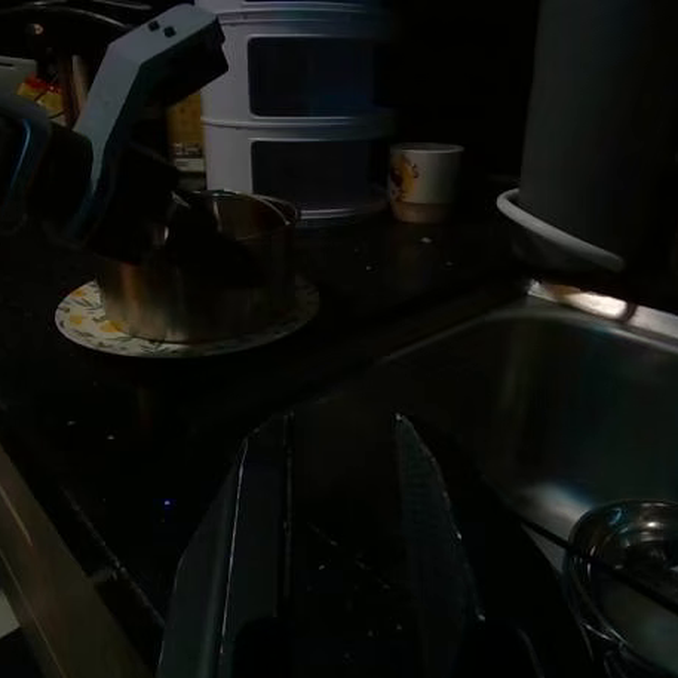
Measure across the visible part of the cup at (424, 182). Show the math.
Real size ≈ 7.5 cm
Edge pixels: (388, 180), (454, 184)
Apparent size = √((454 - 388)² + (184 - 180)²) = 66 px
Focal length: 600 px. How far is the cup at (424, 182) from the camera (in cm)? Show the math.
Depth = focal length · real size / apparent size = 600 · 7.5 / 66 = 68.2 cm
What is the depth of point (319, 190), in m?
0.699
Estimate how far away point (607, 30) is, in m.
0.455
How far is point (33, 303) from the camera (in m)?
0.480
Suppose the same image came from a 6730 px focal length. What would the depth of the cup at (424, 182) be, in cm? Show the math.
Depth = focal length · real size / apparent size = 6730 · 7.5 / 66 = 764.8 cm
